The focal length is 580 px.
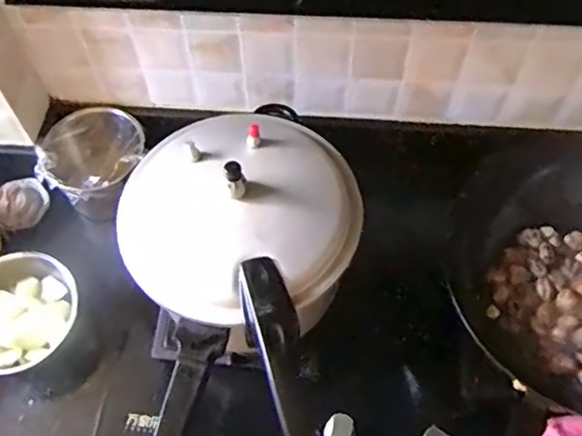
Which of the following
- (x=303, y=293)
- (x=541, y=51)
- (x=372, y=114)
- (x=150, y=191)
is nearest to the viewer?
(x=303, y=293)

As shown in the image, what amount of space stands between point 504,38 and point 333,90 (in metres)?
0.228

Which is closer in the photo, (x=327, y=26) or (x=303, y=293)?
(x=303, y=293)

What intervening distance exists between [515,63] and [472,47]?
2.47 inches

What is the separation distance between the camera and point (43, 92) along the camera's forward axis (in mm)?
902

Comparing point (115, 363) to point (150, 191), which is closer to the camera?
point (150, 191)

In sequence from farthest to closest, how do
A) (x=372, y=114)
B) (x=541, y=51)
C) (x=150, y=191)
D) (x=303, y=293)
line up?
(x=372, y=114) → (x=541, y=51) → (x=150, y=191) → (x=303, y=293)

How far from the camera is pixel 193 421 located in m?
0.746

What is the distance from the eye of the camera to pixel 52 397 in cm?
79.0

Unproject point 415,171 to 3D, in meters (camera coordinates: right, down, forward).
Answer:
(0.189, -0.071, 0.907)

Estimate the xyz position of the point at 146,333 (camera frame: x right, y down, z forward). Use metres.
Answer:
(-0.212, 0.168, 0.832)

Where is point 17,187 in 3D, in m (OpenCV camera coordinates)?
(-0.445, -0.049, 0.921)

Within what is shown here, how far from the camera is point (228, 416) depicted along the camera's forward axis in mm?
746

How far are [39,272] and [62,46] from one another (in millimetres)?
334

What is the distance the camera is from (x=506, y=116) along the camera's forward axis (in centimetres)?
86.1

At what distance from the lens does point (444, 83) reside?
82.3 cm

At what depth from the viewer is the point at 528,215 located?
2.635 ft

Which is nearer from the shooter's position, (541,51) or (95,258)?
(541,51)

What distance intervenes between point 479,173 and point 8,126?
69.1 centimetres

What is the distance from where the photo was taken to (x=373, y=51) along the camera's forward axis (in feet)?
2.550

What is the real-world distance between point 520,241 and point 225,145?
1.387 ft

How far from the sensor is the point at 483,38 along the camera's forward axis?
2.485 feet

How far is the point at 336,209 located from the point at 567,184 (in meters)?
0.366
